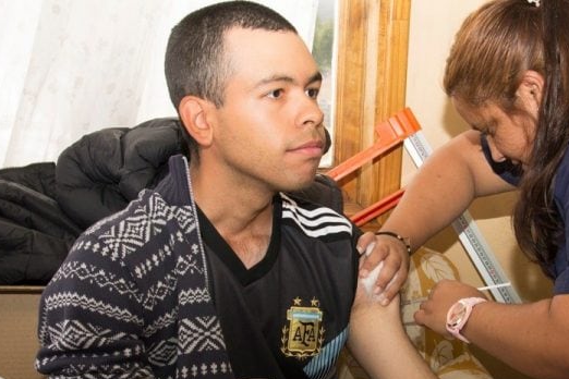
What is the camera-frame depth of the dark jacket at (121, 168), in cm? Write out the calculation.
Edges: (57, 203), (176, 120)
Physical size parallel to the image plane: about 31.0 cm
Apparent size = sqrt((176 - 57)^2 + (203 - 120)^2) = 145 px
Focal length: about 830 px
Depth = focal length * physical size / apparent size = 830 * 31.0 / 145 = 177.4 cm
